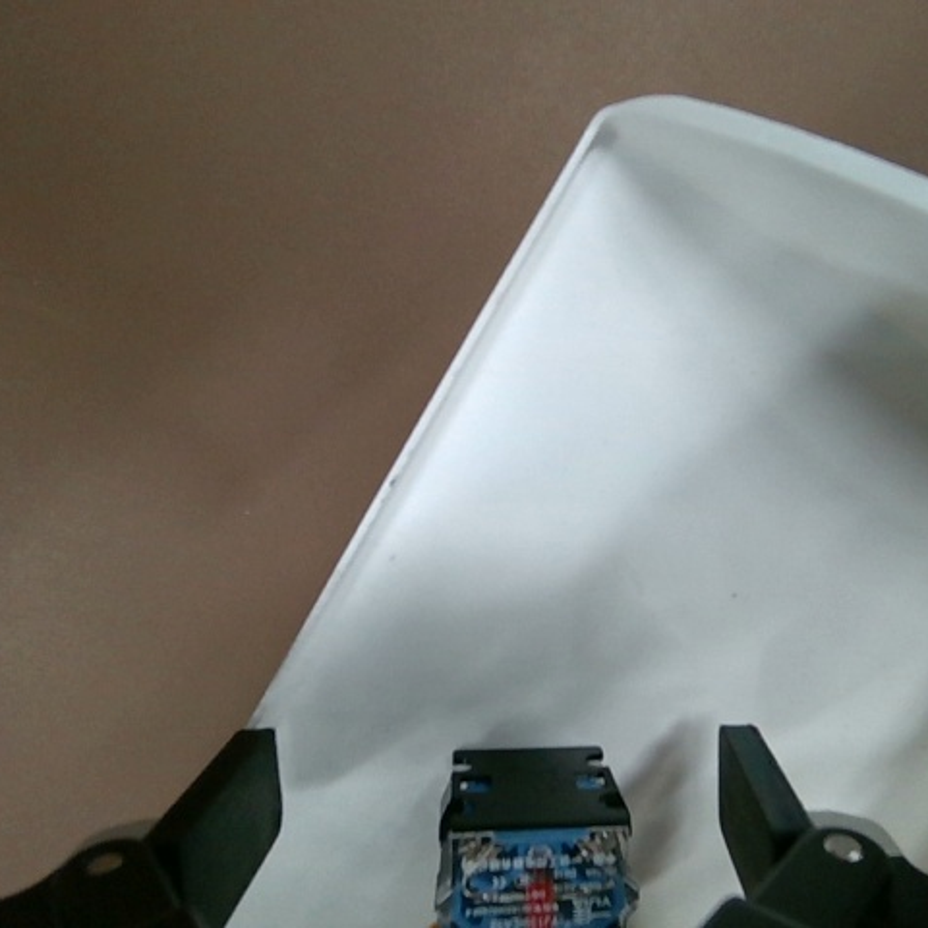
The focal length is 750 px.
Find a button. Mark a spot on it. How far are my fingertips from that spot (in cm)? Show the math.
Where the fingertips would meet: pixel (498, 739), depth ≈ 16.4 cm
Button: pixel (528, 841), depth ≈ 13.5 cm
Ahead = object depth - fingertip depth = 13.5 - 16.4 = -2.9 cm
Right of the fingertips ≈ 0.7 cm
Down from the fingertips ≈ 0.8 cm
Straight-line distance = sqrt(ahead^2 + right^2 + down^2) = sqrt((-2.9)^2 + 0.7^2 + 0.8^2) = 3.1 cm
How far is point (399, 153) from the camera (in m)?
0.338
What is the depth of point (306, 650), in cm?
14.7
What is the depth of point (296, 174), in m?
0.335
